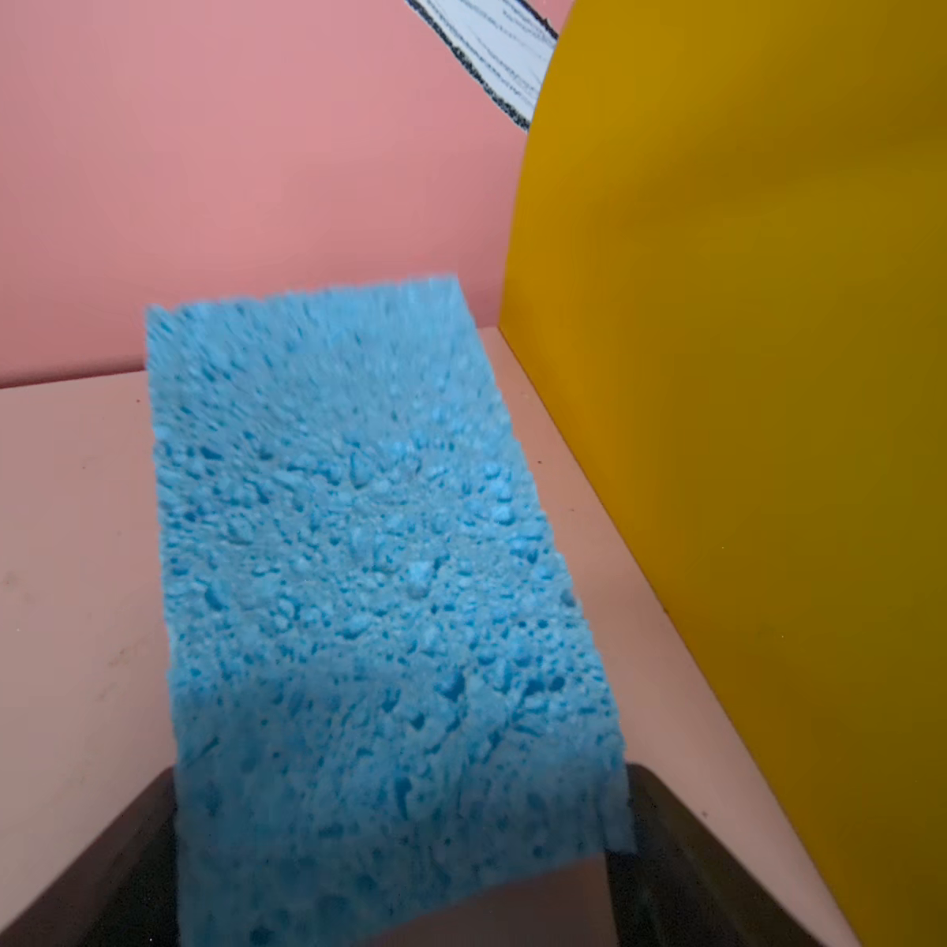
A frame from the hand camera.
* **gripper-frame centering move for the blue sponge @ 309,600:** Left by 0.015 metres; up by 0.027 metres.
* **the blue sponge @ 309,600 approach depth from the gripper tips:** 0.017 metres.
